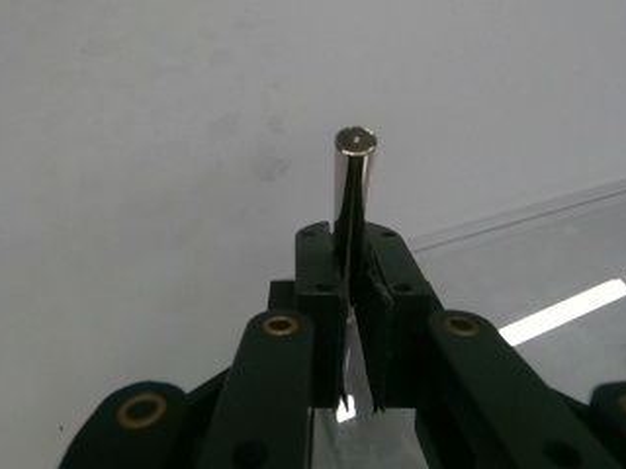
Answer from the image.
greater camera distance (the point at (147, 311), the point at (611, 165)) = The point at (611, 165).
the point at (535, 174) vs the point at (90, 59) farther = The point at (90, 59).
the point at (237, 397)-the point at (229, 120) closer to camera = The point at (237, 397).
estimated 3D distance, the point at (177, 155) to the point at (611, 165) = 0.154 m.
measured depth of the point at (177, 155) = 0.158 m.
dist the point at (535, 174) to the point at (90, 59) = 0.193 m.
